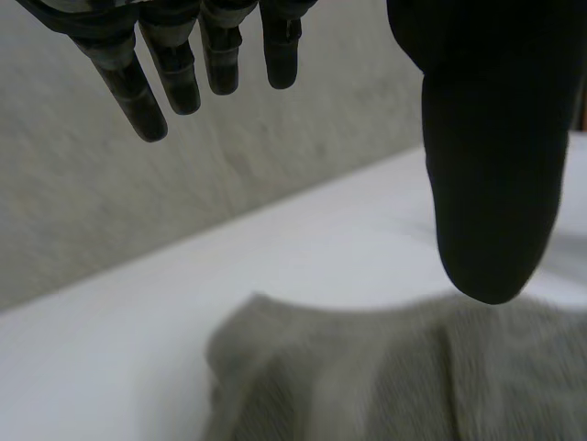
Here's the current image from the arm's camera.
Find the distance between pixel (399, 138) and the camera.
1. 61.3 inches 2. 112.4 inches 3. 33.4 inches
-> 3
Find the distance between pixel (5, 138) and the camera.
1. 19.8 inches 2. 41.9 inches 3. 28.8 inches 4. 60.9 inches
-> 1
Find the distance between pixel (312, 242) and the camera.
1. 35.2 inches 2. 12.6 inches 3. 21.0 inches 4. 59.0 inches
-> 3
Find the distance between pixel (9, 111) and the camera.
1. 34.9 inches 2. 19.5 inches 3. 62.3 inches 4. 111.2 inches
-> 2
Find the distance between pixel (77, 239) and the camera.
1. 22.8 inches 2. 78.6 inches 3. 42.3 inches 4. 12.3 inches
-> 1
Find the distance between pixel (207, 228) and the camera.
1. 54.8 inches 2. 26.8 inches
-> 2
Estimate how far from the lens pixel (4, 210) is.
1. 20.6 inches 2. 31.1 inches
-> 1
